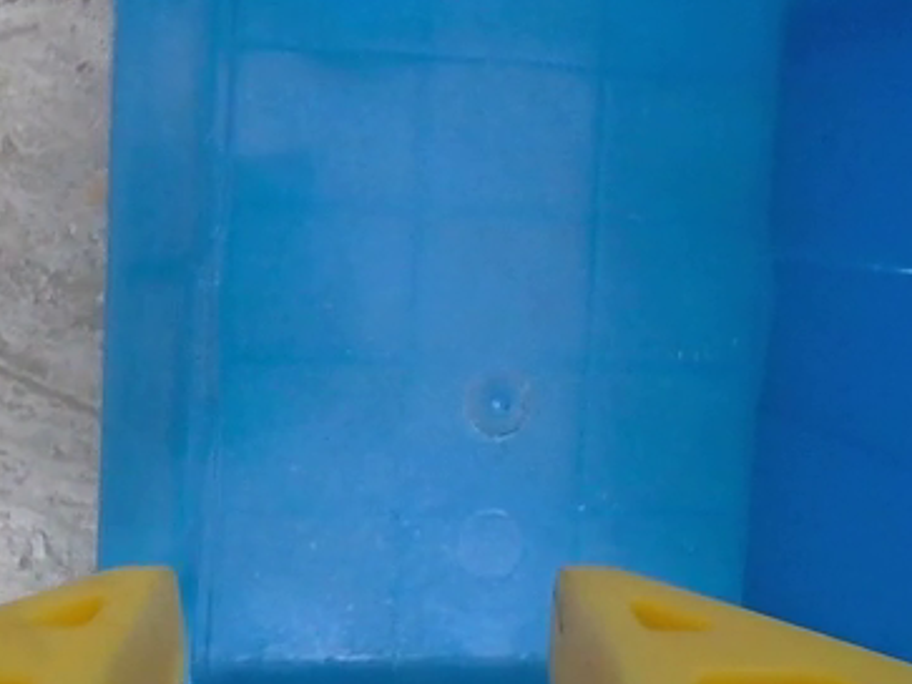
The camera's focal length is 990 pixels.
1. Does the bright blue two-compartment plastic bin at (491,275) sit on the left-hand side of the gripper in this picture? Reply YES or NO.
NO
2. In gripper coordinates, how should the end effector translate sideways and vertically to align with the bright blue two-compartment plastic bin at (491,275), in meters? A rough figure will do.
Move the gripper 0.03 metres to the right and 0.03 metres down.
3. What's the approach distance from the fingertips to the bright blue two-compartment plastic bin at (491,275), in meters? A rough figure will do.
0.13 metres or so.
